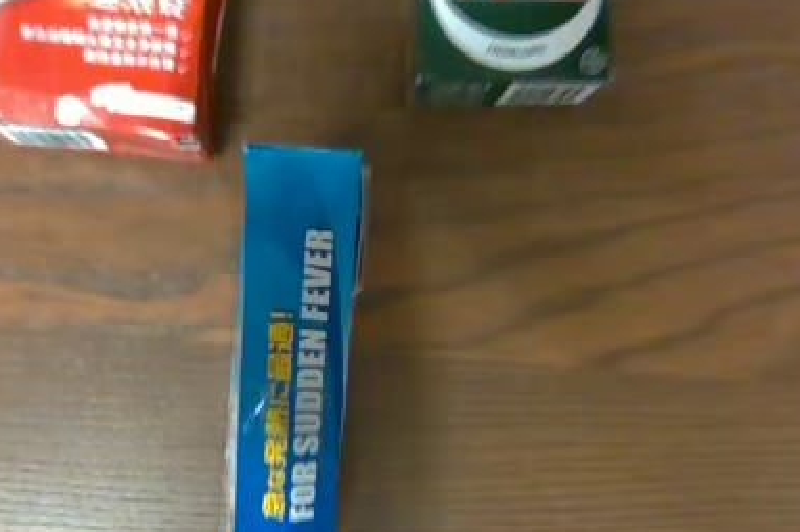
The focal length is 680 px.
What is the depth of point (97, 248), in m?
0.238
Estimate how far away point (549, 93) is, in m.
0.226
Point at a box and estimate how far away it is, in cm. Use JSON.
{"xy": [512, 42], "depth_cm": 21.2}
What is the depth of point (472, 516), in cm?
24.6
